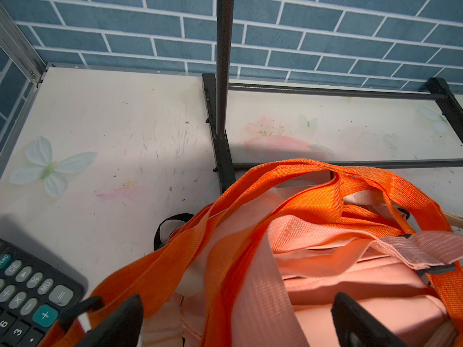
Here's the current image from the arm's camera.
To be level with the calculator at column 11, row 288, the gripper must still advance 86 mm.
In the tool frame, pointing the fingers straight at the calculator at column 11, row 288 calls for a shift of 258 mm to the left and 109 mm down.
